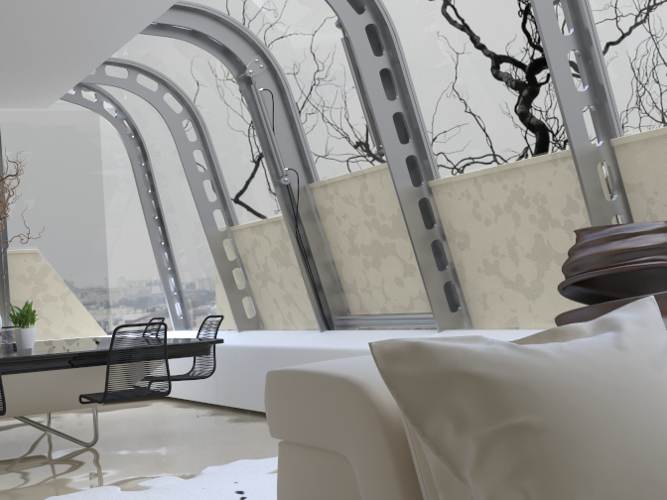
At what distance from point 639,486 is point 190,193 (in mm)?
8109

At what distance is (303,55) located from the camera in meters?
6.68

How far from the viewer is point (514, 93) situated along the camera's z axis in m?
5.12

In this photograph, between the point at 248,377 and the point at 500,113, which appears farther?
the point at 248,377

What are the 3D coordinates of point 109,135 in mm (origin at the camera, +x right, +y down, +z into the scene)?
(-2400, -1228, 9565)

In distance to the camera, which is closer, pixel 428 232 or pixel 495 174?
pixel 495 174

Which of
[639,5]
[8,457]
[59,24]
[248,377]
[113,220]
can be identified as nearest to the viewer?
[639,5]

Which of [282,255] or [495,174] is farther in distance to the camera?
[282,255]

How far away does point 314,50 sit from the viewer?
6.55 metres

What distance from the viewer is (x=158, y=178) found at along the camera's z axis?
381 inches

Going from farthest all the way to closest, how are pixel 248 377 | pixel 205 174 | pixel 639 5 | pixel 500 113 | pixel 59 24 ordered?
pixel 205 174 > pixel 248 377 > pixel 59 24 > pixel 500 113 > pixel 639 5

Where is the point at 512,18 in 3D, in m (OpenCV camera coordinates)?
(1.01, -1.30, 4.96)

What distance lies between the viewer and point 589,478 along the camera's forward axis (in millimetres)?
1325

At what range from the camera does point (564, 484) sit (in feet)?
4.34

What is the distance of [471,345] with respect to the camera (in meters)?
1.52

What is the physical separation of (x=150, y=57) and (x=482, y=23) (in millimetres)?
3717

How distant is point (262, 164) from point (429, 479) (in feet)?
20.8

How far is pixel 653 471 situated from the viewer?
4.42ft

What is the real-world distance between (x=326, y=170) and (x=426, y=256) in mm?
1449

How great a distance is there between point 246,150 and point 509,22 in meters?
3.43

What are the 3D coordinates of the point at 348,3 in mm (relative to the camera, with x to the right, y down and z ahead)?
(100, -1579, 5694)

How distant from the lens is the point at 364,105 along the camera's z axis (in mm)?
5829

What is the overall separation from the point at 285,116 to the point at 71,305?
407 cm
